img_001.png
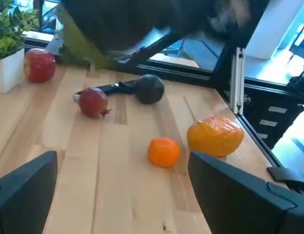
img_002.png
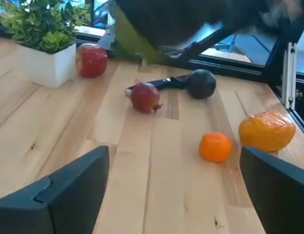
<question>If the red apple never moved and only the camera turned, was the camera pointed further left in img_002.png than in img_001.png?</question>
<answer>yes</answer>
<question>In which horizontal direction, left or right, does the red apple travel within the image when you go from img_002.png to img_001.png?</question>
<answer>left</answer>
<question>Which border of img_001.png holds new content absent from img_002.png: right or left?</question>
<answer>right</answer>
